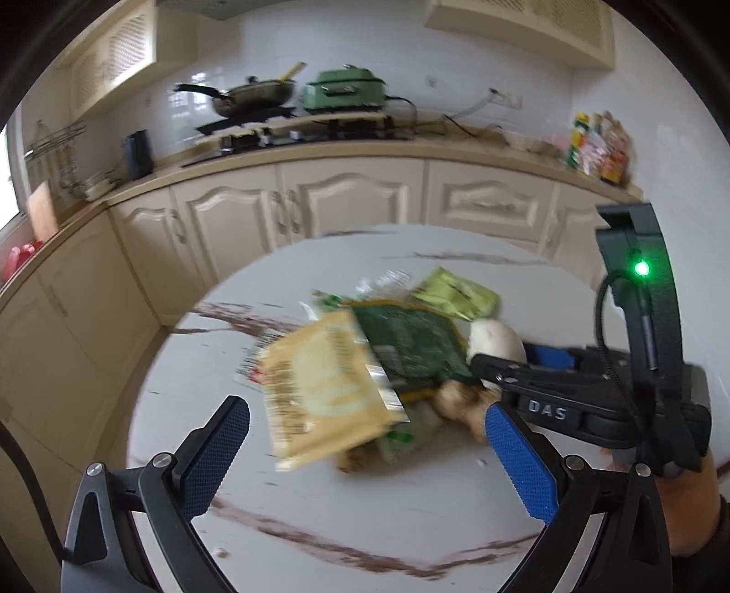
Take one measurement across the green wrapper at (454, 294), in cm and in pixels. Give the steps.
Real span ≈ 8.4 cm
Opposite edges: (424, 280), (493, 313)
Apparent span = sqrt((493 - 424)^2 + (313 - 280)^2) = 76 px
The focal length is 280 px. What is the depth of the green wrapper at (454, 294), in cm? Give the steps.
Depth = focal length * real span / apparent span = 280 * 8.4 / 76 = 30.9 cm
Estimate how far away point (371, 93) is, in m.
0.61
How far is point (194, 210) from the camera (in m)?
0.76
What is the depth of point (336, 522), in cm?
14.4
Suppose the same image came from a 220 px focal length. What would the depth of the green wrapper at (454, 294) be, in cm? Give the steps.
Depth = focal length * real span / apparent span = 220 * 8.4 / 76 = 24.3 cm
